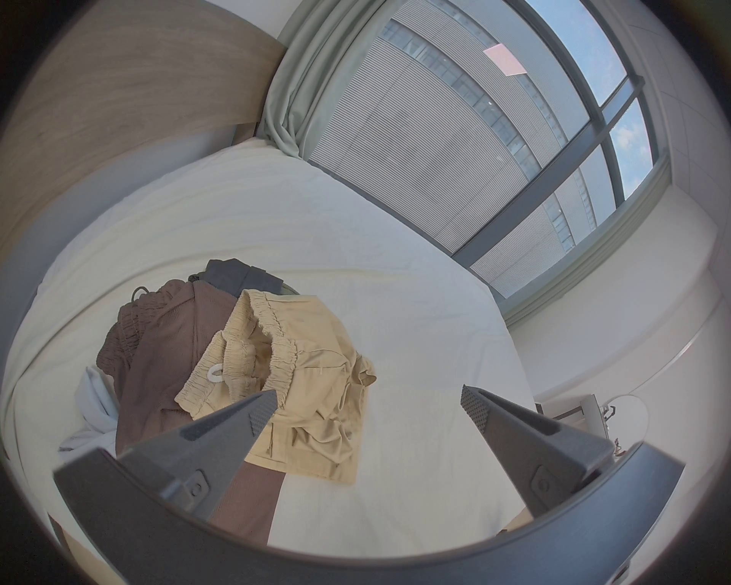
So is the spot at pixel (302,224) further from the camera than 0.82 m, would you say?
No

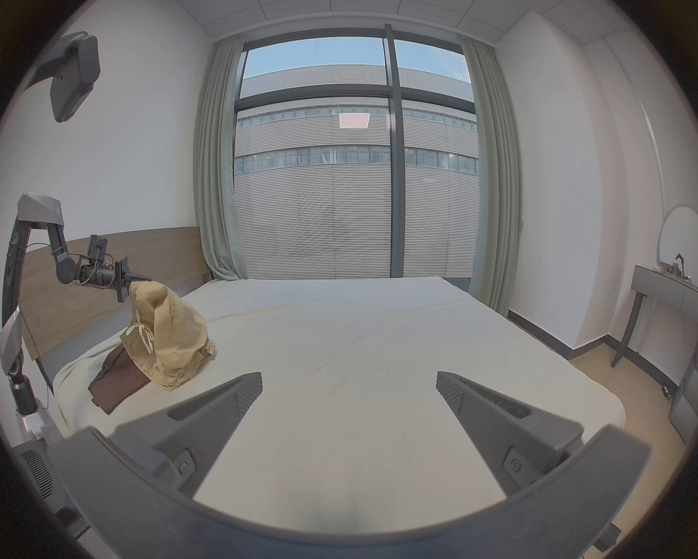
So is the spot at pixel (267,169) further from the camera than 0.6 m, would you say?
Yes

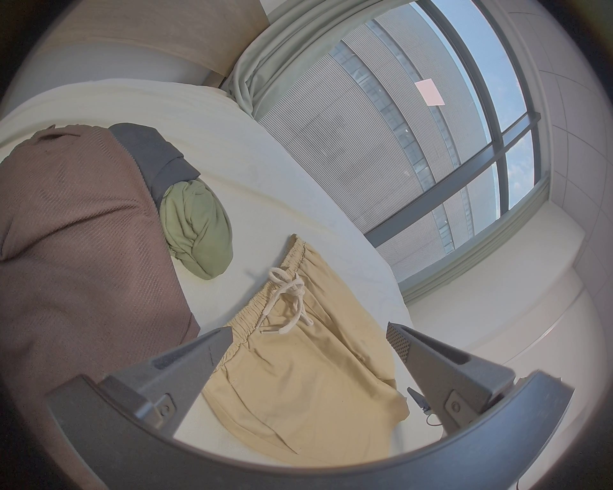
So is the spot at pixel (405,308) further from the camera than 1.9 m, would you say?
No

